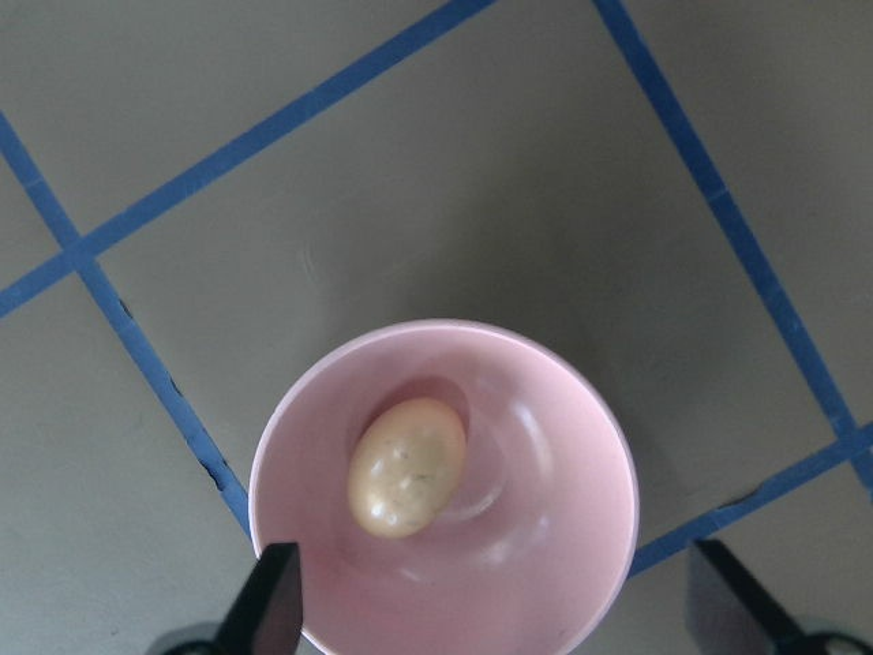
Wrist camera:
Fingertips to the egg at <405, 467>: how far (centimeters)?
Approximately 8.7 centimetres.
need to line the fingers up with the pink bowl at <559, 408>, which way, left or right?
Right.
